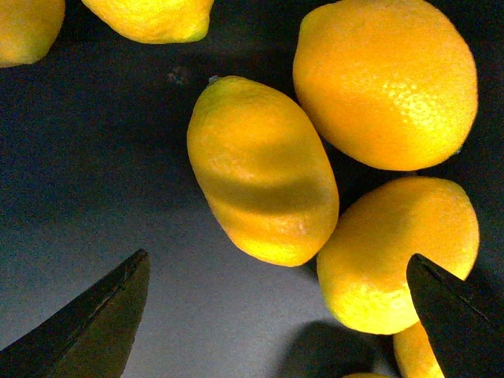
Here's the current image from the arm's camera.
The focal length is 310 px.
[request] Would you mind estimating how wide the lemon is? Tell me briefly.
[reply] To fit around the lemon, the fingers should spread 52 millimeters.
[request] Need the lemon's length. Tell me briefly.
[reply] From one end to the other, the lemon is roughly 82 millimeters.
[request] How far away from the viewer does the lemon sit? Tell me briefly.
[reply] The lemon has a depth from the camera of 113 millimeters.
